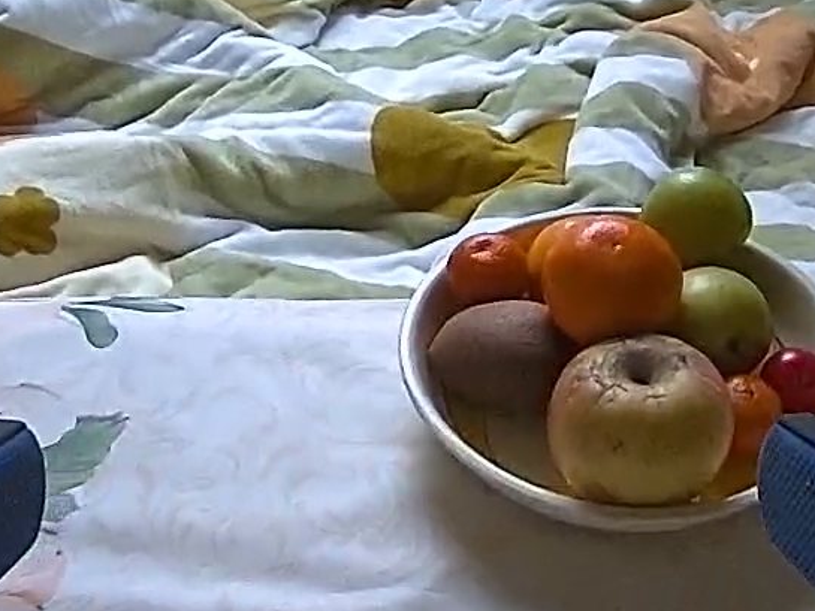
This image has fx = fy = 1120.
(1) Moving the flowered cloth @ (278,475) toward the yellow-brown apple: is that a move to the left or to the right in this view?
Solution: right
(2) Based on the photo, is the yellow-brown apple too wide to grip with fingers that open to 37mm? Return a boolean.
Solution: true
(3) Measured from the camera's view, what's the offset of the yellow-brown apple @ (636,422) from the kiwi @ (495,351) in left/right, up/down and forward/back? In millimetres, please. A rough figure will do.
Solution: right: 45mm; down: 15mm; back: 70mm
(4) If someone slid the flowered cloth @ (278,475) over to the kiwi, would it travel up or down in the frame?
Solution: up
